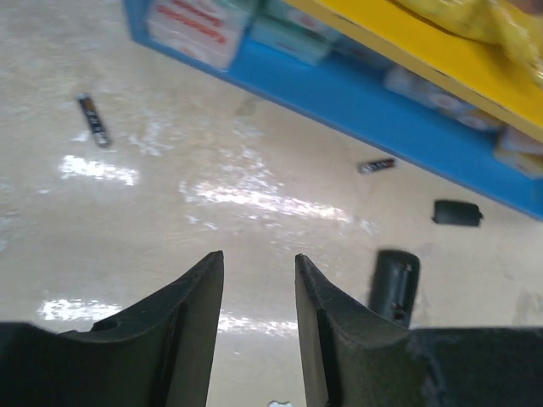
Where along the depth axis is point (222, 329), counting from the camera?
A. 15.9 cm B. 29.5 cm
B
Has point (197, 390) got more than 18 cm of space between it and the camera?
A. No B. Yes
A
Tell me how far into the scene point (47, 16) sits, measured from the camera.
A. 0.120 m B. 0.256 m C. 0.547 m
B
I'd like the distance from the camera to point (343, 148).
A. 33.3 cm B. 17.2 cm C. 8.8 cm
A
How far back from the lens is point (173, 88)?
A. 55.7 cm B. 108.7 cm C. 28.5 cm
C
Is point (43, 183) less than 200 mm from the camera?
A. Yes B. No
B
